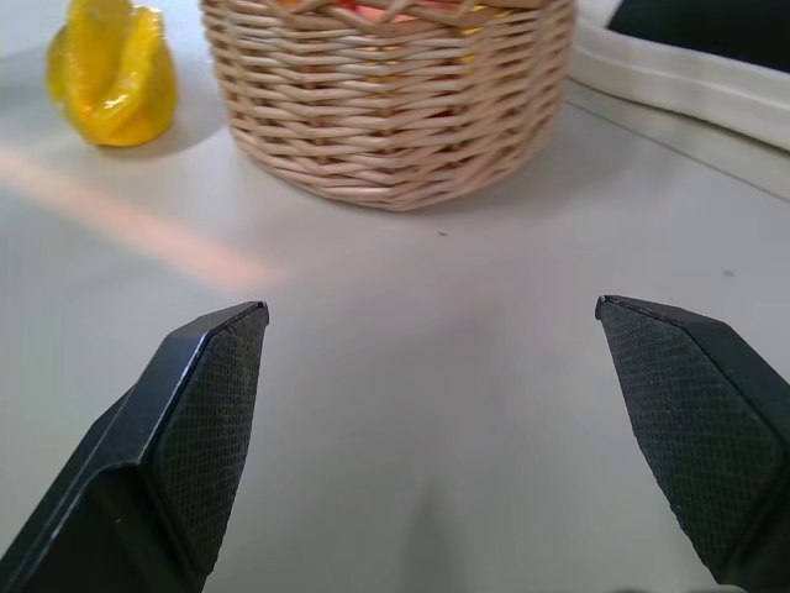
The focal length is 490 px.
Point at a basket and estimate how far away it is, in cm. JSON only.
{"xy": [379, 104], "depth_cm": 20.0}
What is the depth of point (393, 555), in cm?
12.8
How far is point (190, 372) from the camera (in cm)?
6.7
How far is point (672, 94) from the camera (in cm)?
29.1
